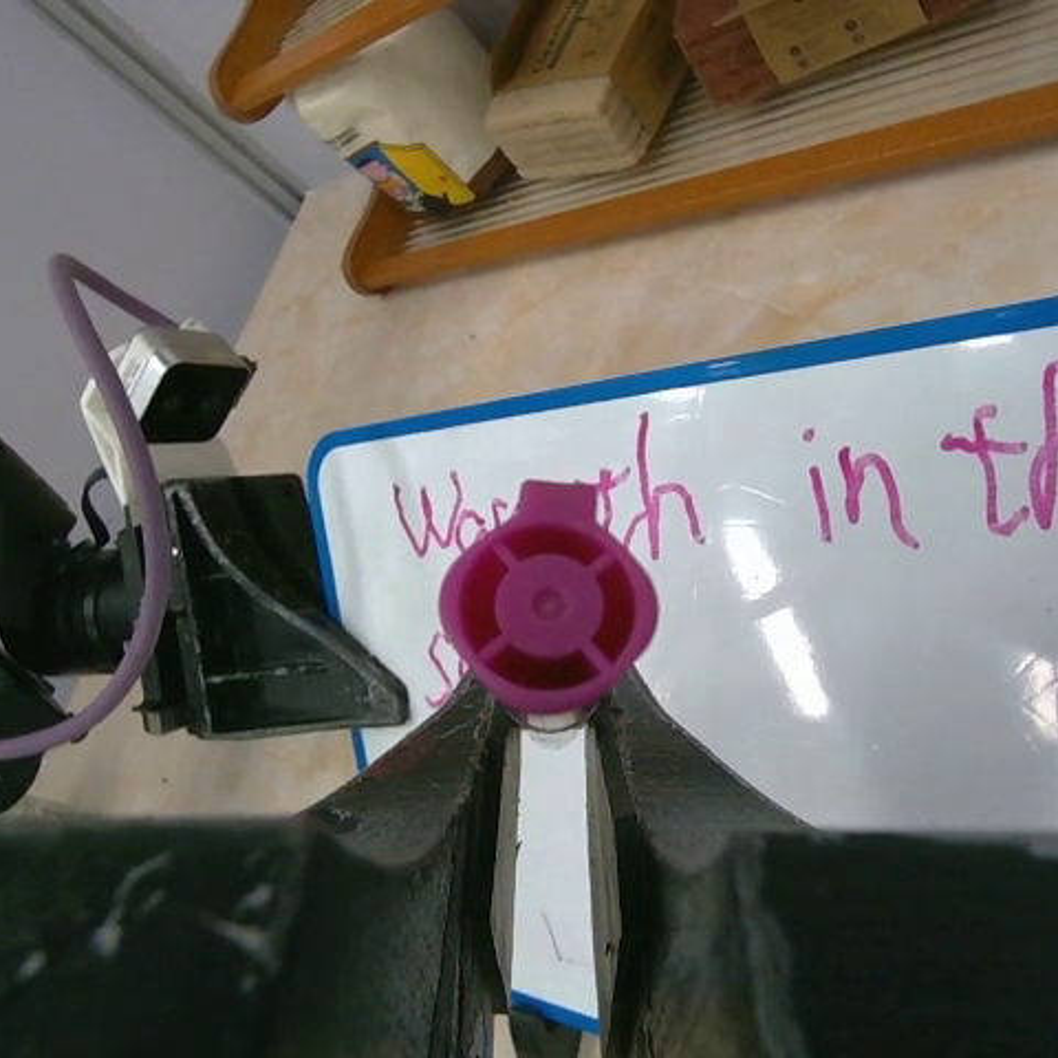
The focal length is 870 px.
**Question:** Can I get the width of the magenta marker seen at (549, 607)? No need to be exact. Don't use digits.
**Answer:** Two centimetres

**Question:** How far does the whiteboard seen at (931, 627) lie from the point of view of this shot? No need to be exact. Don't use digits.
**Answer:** Nineteen centimetres

